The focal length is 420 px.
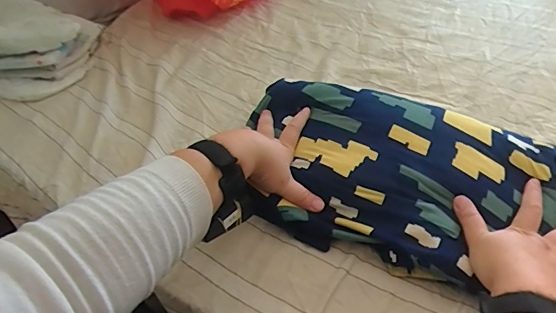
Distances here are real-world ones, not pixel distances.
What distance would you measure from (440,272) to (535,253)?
0.089m

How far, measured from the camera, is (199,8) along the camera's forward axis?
2.963ft

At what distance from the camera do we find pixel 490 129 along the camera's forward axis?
503 millimetres

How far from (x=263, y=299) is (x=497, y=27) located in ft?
2.305

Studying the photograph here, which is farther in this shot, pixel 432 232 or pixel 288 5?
pixel 288 5

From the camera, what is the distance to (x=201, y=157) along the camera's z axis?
420mm

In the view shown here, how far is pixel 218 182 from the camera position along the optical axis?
1.349 feet

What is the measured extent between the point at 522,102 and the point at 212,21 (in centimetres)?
63.5

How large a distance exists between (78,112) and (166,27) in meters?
0.343

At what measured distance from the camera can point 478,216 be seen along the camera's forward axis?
0.433m

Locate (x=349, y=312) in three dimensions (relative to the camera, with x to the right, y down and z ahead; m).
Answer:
(0.073, 0.160, 0.430)

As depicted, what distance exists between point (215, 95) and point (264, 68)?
11.3 centimetres

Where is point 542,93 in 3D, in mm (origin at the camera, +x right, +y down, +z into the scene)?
(423, -101, 664)

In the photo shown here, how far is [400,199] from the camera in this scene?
0.456 m

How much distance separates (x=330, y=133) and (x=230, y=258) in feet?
0.645

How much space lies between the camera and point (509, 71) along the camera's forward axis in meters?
0.708

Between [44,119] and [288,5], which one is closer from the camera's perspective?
[44,119]

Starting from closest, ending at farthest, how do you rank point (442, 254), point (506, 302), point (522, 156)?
point (506, 302), point (442, 254), point (522, 156)

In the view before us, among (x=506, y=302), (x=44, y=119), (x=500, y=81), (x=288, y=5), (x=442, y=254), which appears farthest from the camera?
(x=288, y=5)

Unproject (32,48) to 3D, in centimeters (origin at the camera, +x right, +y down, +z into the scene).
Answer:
(-40.5, -17.9, 70.4)

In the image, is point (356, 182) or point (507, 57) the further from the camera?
point (507, 57)

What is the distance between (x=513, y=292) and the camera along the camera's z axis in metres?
0.334

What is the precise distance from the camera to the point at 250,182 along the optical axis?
476 mm
